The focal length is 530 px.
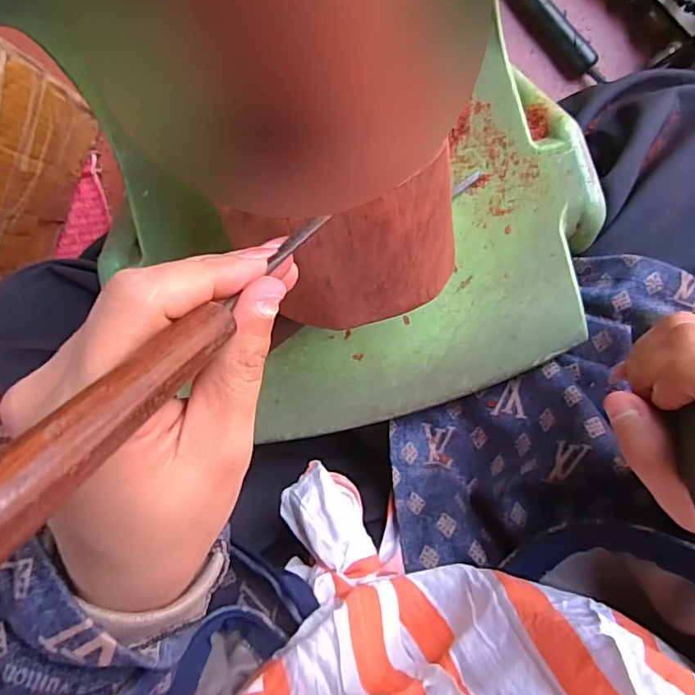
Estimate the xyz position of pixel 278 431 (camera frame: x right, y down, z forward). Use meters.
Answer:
(-0.043, 0.051, 0.346)

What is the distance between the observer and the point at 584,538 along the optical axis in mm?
288

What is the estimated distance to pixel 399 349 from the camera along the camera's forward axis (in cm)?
33.4

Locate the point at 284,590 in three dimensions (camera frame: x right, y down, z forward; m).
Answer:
(-0.033, 0.131, 0.305)

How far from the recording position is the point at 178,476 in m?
0.158

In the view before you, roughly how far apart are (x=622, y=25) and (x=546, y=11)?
0.085m

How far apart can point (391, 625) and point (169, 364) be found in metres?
0.214

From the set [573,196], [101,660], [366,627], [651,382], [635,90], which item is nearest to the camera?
[101,660]

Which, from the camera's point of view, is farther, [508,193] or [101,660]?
[508,193]

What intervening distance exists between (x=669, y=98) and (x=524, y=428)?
0.240 meters

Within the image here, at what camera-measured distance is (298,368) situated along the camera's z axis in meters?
0.341

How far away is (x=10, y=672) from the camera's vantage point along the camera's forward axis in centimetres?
18.5

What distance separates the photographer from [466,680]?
0.235m

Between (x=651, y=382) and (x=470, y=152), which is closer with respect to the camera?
(x=651, y=382)

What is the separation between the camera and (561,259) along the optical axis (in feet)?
1.038

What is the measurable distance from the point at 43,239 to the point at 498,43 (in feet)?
1.629

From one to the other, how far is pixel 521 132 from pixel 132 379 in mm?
285

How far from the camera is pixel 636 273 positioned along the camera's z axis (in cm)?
33.3

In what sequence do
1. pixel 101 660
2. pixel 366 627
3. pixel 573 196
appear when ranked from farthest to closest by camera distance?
1. pixel 573 196
2. pixel 366 627
3. pixel 101 660

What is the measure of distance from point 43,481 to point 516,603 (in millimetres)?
214

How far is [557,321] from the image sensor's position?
0.323 m

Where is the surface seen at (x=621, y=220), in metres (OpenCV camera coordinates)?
(0.184, -0.087, 0.340)

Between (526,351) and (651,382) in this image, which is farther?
(526,351)
